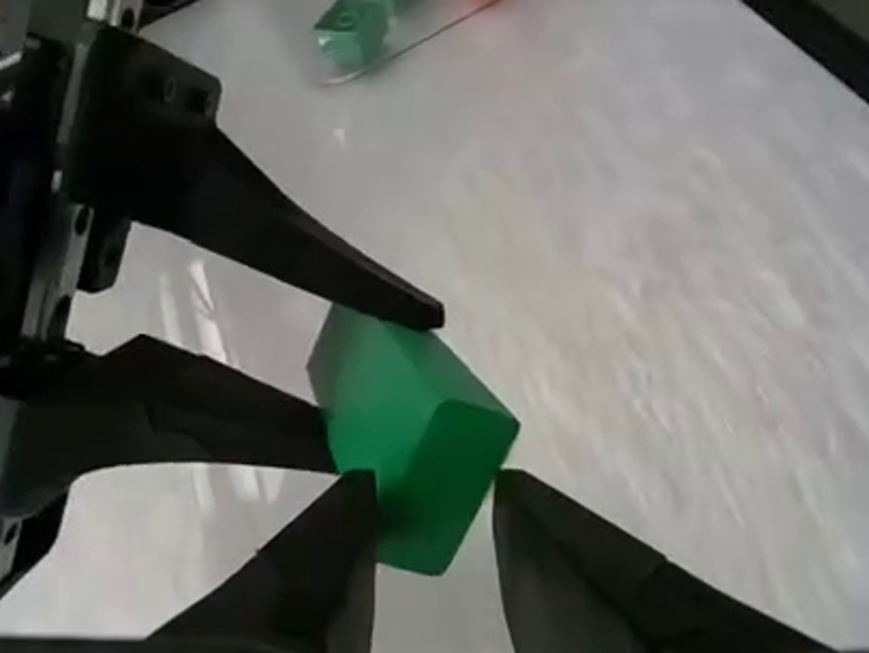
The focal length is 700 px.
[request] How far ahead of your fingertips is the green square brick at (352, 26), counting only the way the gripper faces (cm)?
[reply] 34.0
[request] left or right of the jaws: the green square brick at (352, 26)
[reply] left
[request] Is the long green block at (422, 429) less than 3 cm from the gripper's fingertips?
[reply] Yes
